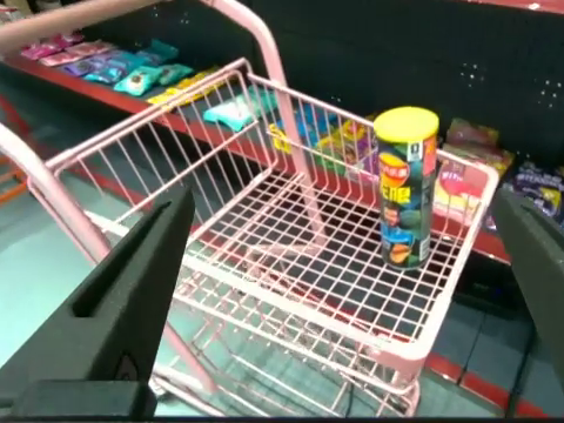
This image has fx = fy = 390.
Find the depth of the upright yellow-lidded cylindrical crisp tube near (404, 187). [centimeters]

It's roughly 43.3cm from the lens.

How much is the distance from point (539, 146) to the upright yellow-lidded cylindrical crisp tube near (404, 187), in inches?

I'd say 23.1in.

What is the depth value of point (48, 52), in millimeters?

Point (48, 52) sits about 1452mm away.

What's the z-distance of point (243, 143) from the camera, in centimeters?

Approximately 93.4cm.

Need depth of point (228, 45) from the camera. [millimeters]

Point (228, 45) sits about 1179mm away.

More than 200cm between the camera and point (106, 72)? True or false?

False

